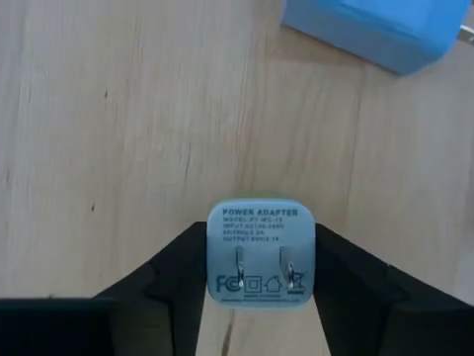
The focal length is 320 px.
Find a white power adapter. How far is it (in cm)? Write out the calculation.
Pixel: (261, 228)
Endpoints: (261, 199), (261, 307)
Size in the image = 307 - 199 = 108 px
Actual size ~ 3.1 cm
Depth = focal length * actual size / size in the image = 320 * 3.1 / 108 = 9.2 cm
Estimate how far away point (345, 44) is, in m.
0.119
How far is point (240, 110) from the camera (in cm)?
13.1
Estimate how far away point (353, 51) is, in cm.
12.2
